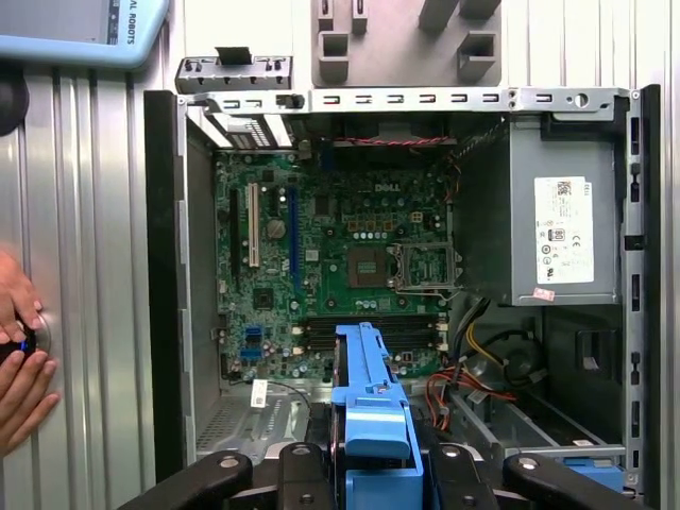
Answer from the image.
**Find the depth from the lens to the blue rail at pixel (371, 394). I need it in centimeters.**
Around 14.2 cm.

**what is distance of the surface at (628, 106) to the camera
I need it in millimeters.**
Around 295 mm.

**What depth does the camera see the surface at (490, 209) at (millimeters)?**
Around 346 mm.

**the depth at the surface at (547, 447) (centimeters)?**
Around 30.7 cm.

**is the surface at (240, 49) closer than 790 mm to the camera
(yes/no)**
Yes.

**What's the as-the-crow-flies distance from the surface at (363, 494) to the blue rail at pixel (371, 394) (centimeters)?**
Around 3.7 cm.

